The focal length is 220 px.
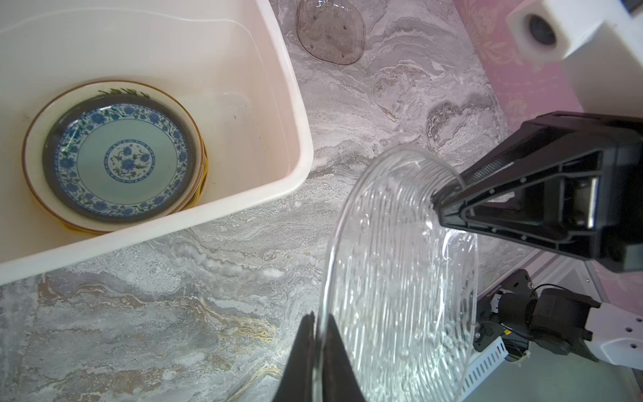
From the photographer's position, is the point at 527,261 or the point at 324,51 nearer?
the point at 324,51

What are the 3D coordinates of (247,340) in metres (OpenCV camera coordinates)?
(-0.108, 0.204, 0.344)

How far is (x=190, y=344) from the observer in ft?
1.063

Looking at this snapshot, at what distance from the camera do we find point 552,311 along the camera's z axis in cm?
36.3

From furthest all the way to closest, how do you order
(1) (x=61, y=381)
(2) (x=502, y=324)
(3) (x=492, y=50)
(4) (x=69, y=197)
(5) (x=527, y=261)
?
1. (3) (x=492, y=50)
2. (5) (x=527, y=261)
3. (2) (x=502, y=324)
4. (1) (x=61, y=381)
5. (4) (x=69, y=197)

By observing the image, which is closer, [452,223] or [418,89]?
[452,223]

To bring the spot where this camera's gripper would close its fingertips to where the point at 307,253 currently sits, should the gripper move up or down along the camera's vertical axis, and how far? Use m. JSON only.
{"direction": "down", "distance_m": 0.038}

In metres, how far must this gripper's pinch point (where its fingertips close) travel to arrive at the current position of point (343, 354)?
0.026

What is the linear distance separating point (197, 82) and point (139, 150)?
13.0 centimetres

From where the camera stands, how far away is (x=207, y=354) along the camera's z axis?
1.076ft

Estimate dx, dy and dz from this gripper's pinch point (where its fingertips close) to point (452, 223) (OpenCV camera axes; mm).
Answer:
(93, -34, 61)

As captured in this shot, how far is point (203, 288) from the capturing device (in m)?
0.339

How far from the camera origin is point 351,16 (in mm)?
485

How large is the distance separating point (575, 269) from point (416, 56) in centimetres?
61.1

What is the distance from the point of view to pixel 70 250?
16.4cm

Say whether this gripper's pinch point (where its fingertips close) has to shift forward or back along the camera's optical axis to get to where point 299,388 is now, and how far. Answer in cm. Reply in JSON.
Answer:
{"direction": "back", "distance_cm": 3.5}

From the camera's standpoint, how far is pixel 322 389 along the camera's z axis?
2.64 inches

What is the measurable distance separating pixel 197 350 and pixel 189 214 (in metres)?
0.248

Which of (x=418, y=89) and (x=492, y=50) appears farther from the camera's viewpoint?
(x=492, y=50)

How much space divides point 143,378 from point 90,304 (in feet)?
0.381

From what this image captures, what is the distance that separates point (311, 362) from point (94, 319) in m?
0.391

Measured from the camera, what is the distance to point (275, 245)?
376 mm

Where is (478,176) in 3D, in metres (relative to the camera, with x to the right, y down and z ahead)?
(0.113, -0.014, 0.160)

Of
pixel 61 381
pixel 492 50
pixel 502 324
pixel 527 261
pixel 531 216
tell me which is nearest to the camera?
pixel 531 216

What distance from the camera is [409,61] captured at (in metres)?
0.508

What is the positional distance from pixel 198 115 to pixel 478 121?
60.4cm

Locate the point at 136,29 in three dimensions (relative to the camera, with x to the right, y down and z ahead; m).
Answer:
(-0.203, -0.174, 0.251)
